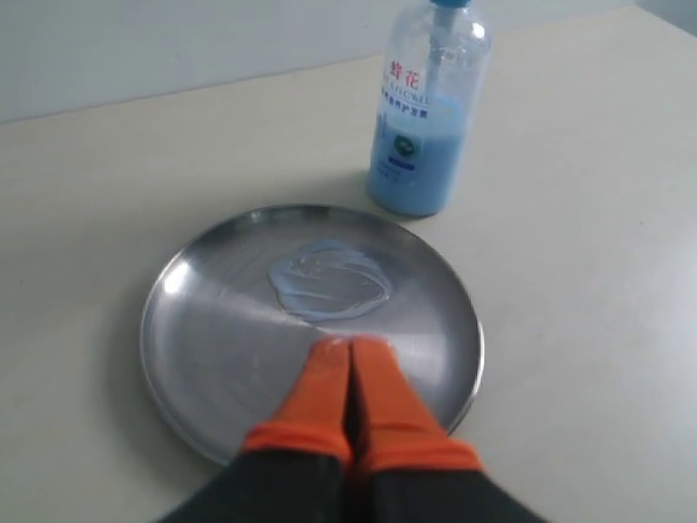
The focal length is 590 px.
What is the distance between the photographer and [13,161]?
22.51 inches

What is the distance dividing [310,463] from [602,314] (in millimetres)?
484

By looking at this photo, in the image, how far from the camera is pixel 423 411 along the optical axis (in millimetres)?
89

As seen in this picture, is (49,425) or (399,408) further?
(49,425)

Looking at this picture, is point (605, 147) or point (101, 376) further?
point (605, 147)

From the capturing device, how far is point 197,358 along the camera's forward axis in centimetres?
43.8

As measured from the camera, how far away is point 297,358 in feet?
1.47

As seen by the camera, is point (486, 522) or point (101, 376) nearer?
point (486, 522)

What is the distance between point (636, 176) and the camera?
0.65 m

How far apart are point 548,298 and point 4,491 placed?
0.42 metres

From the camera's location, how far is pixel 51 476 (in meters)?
0.37

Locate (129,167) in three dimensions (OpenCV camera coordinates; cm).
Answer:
(-21.6, -9.2, 58.1)

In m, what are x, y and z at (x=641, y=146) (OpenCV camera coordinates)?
(0.343, -0.136, 0.694)

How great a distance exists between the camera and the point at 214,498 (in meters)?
0.07

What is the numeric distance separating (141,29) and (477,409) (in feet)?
1.64

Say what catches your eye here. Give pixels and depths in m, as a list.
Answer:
- plate (207,339): 0.450 m
- soap (329,279): 0.504 m

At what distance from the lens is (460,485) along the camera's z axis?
73 mm

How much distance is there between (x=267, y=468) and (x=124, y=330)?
41.0 cm
